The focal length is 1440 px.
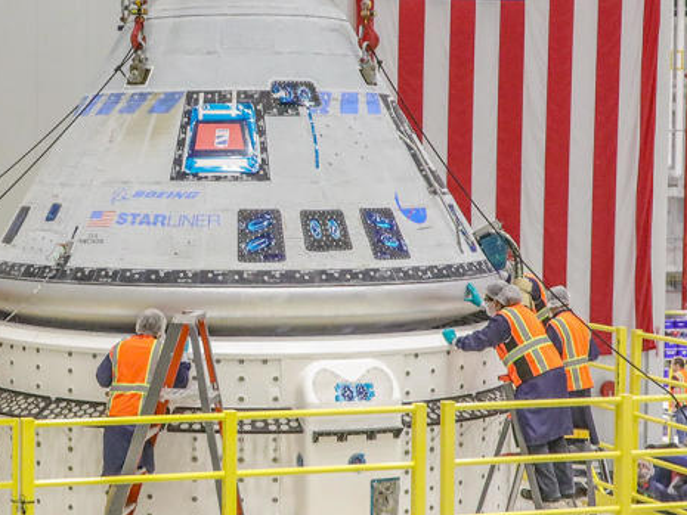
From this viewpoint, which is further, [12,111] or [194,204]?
[12,111]

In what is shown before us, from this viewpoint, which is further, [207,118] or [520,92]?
[520,92]

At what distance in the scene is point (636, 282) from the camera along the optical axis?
15427 millimetres

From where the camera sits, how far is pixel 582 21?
1489 centimetres

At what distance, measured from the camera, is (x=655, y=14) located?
49.6 ft

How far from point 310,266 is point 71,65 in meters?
5.55

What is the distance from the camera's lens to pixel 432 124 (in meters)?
14.6

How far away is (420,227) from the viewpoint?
9.58 metres

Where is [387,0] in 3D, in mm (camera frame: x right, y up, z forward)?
(449, 2601, 14480)

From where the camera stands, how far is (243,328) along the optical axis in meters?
8.89

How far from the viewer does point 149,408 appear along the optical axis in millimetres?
8073

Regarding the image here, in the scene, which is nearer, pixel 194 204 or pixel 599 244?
pixel 194 204

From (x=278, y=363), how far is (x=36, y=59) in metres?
6.02

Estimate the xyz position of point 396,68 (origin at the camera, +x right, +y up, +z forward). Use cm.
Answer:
(54, 191, 1451)

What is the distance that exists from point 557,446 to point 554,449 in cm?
3

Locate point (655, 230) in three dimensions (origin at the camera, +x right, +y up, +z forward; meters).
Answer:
(3.31, 0.29, 15.40)

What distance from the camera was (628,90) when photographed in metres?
15.1

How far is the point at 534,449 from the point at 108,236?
117 inches

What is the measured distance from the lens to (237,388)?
8726 millimetres

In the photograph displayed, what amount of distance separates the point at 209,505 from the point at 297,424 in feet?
2.37

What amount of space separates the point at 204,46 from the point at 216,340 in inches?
87.8
